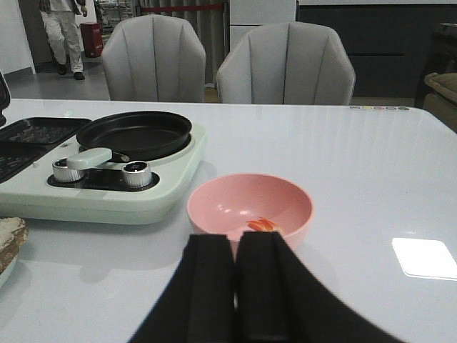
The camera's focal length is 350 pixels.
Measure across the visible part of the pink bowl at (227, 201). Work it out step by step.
Physical size ≈ 12.7 cm
Opposite edges: (189, 216), (313, 208)
Size in the image = √((313 - 189)² + (216 - 208)²) = 124 px
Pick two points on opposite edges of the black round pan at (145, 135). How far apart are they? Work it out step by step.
Physical size ≈ 15.8 cm
Opposite edges: (76, 139), (189, 133)
Size in the image = √((189 - 76)² + (139 - 133)²) = 113 px
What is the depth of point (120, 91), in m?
1.685
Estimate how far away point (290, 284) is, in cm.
8.3
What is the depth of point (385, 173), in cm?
55.0
